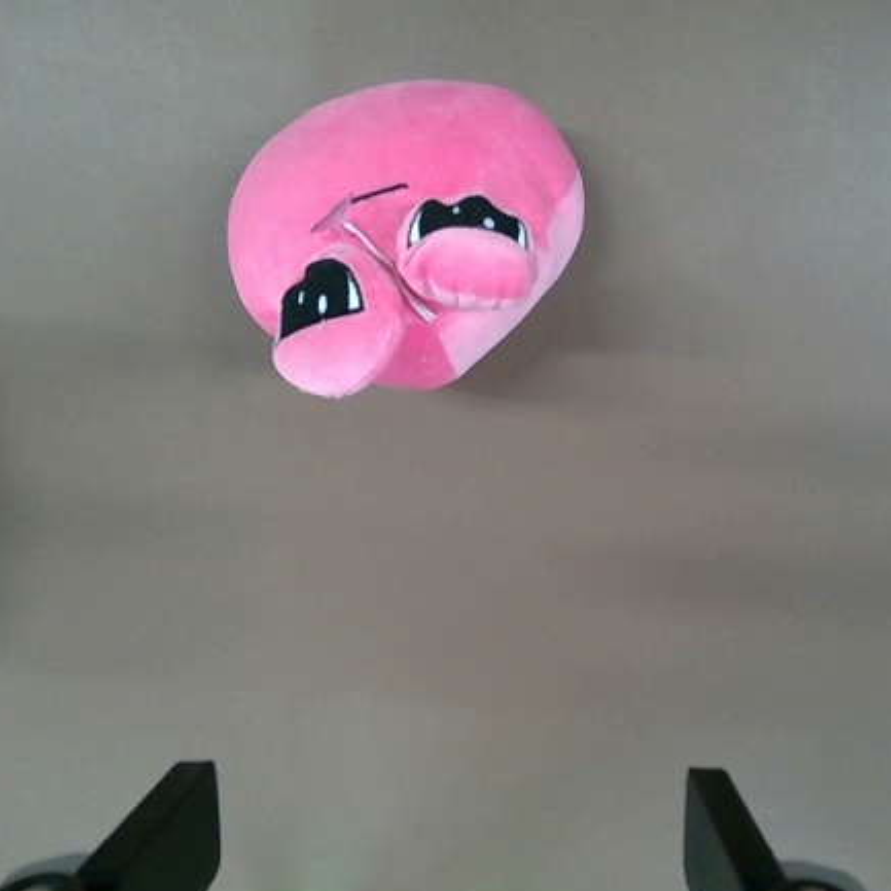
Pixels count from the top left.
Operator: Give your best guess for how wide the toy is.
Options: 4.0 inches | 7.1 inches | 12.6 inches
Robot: 7.1 inches
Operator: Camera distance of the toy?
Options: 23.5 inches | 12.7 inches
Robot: 12.7 inches
